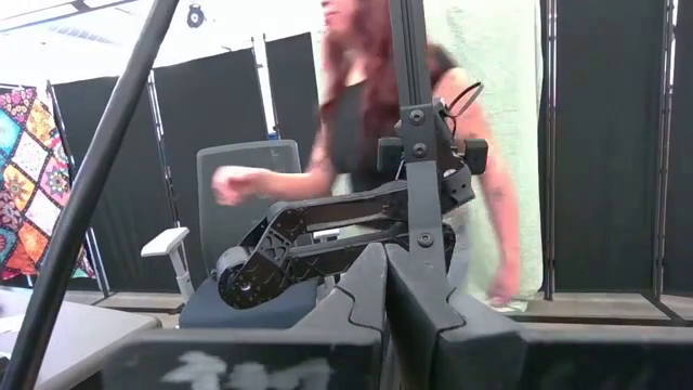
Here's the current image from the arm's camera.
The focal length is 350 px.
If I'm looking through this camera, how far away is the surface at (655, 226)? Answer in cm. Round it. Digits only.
190
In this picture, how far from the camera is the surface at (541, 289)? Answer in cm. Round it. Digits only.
213
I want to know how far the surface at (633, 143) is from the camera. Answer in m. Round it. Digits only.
1.85
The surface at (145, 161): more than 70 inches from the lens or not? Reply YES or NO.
YES
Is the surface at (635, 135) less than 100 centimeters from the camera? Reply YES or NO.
NO
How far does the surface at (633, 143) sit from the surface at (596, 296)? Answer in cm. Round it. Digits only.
91
